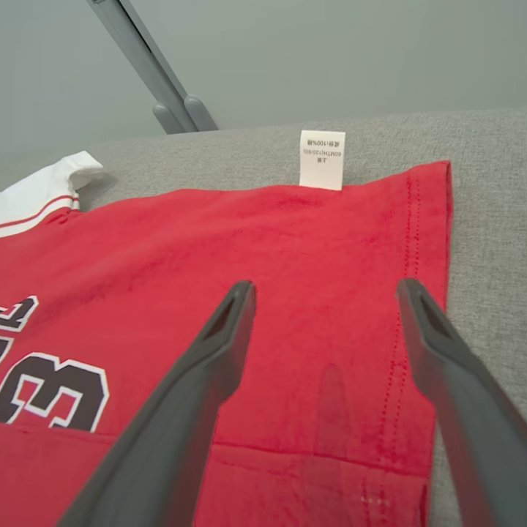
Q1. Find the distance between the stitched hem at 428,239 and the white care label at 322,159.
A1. 7.3 cm.

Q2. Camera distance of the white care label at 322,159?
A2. 19.3 cm.

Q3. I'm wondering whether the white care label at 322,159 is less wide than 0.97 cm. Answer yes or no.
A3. No.

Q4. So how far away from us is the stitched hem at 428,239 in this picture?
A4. 15.7 cm.

